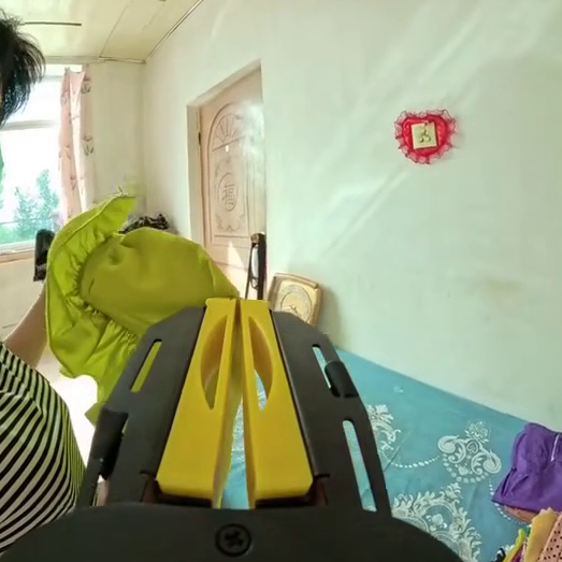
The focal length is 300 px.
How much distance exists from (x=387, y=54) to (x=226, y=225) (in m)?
2.246

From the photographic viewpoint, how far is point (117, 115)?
12.701ft

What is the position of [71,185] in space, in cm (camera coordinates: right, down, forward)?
(-296.1, -146.6, 356.1)

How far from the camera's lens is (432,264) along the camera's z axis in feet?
5.194

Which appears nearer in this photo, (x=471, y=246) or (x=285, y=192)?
(x=471, y=246)

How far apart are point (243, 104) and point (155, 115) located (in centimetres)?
202.9

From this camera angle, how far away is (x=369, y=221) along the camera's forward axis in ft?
6.028

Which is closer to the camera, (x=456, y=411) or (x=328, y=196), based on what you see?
(x=456, y=411)

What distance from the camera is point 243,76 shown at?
2526 mm

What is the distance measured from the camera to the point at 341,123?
183.5 centimetres

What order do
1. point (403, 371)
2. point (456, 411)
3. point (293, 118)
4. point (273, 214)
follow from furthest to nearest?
point (273, 214) → point (293, 118) → point (403, 371) → point (456, 411)

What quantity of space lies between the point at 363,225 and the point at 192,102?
2612mm

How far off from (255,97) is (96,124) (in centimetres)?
288.8

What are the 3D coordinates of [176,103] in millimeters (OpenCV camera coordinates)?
(-1233, -2279, 3318)

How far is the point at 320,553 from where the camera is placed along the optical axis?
0.040 m

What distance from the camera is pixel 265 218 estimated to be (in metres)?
2.654

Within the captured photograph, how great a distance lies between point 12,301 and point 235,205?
345.4 cm

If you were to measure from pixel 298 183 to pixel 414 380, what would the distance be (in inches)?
61.61

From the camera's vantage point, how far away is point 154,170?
4075 mm

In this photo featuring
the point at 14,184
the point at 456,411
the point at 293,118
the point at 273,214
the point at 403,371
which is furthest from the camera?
the point at 14,184

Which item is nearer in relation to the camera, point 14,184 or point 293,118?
point 293,118

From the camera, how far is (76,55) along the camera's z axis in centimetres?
318.0

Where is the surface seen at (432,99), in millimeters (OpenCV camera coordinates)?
(846, -979, 1387)
